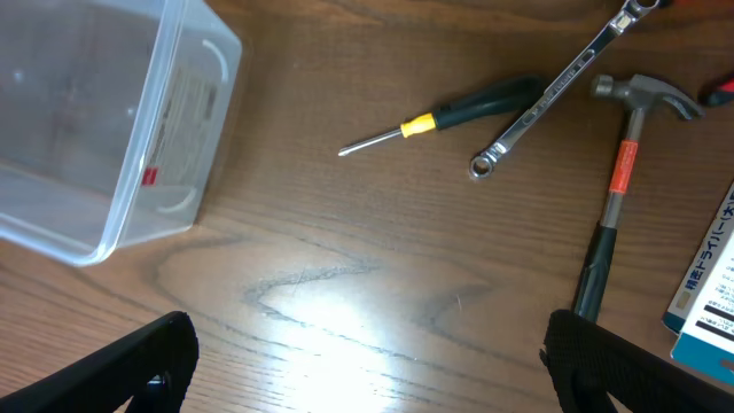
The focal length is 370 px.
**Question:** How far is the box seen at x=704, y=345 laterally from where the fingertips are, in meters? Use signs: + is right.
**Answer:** 0.211

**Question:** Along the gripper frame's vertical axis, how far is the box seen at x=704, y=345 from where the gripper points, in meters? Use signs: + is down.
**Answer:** 0.103

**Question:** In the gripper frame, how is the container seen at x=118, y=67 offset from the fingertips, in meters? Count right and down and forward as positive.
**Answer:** -0.211, -0.047, 0.262

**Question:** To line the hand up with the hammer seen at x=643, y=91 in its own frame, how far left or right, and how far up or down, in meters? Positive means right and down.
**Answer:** 0.183, -0.039

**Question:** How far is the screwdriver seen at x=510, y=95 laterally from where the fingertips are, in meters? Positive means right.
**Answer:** 0.099

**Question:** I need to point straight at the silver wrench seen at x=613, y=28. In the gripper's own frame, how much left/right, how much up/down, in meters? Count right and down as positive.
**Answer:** 0.166, -0.076

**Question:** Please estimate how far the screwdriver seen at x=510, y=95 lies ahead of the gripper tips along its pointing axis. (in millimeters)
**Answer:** 188

